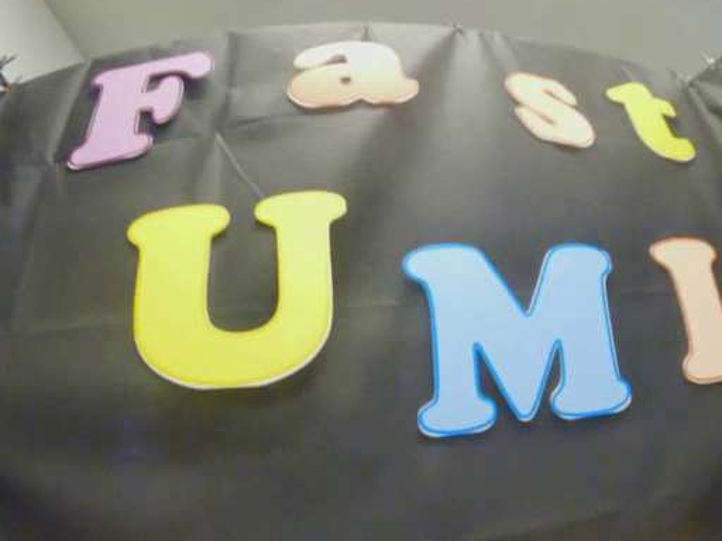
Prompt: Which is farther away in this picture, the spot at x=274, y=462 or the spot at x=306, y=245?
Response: The spot at x=306, y=245.

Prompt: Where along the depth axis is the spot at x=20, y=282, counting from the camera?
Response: 24.8 inches.

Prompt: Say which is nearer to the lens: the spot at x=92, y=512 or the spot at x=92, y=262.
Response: The spot at x=92, y=512.

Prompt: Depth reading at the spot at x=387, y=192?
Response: 29.6 inches.

